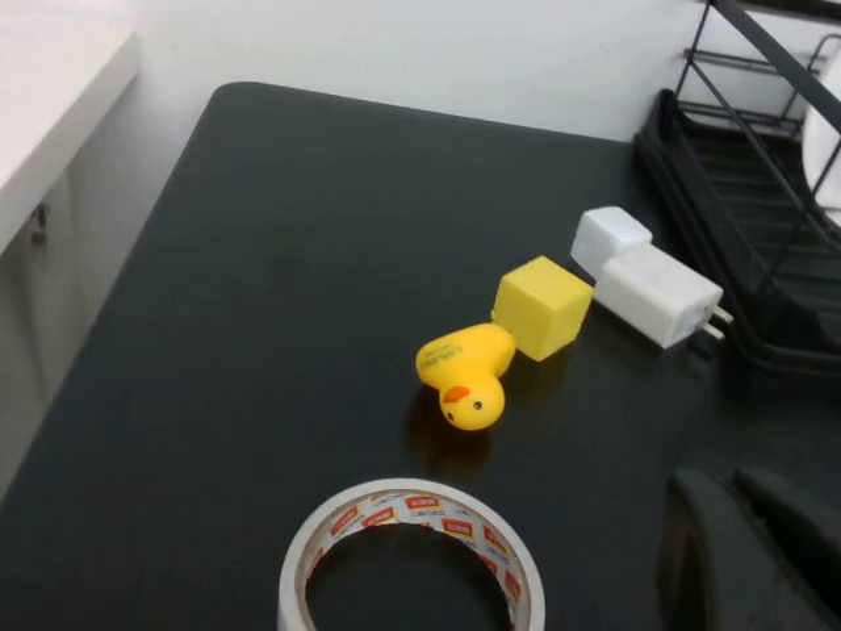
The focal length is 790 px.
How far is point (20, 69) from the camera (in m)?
0.571
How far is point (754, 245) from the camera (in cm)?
53.4
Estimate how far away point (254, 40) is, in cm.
63.0
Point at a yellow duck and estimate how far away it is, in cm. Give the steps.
Pixel: (463, 364)
Endpoints: (455, 331), (492, 423)
Size in pixels = √((492 − 455)² + (423 − 331)²) = 99 px
Real size ≈ 4.7 cm
Distance from the camera = focal length × real size ÷ size in pixels = 790 × 4.7 ÷ 99 = 37.5 cm
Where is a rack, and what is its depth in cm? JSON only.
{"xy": [740, 197], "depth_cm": 58.8}
